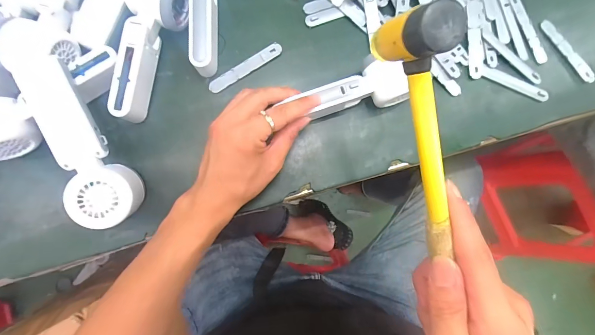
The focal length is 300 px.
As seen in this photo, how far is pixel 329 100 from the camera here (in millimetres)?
315

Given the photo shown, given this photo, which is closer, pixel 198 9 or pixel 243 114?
pixel 243 114

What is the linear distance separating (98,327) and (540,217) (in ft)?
4.48

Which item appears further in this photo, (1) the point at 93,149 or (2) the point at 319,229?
(2) the point at 319,229

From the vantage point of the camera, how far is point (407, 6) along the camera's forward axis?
361 mm

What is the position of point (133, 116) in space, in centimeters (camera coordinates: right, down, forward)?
(-17.4, -5.4, 32.2)

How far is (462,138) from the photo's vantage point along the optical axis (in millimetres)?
366

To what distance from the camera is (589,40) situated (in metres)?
0.40

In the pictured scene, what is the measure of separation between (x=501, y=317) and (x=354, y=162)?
0.21 metres

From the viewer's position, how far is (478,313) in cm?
18.6

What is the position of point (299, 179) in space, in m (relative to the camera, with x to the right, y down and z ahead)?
(0.002, 0.014, 0.350)

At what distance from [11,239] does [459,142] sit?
0.55 meters

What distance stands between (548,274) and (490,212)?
40.7 centimetres

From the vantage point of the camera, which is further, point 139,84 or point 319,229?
point 319,229

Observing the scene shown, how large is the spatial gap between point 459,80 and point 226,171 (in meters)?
0.30

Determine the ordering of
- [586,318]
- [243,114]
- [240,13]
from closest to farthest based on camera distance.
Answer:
[243,114] → [240,13] → [586,318]

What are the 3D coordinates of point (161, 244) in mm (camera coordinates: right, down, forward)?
(-129, 73, 288)

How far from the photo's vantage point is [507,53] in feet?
1.23

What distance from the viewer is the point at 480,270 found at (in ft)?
0.62

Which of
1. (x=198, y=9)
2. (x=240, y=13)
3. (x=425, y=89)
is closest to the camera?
(x=425, y=89)

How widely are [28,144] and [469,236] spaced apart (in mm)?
419

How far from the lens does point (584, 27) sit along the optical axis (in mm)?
399

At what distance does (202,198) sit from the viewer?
29.3 centimetres
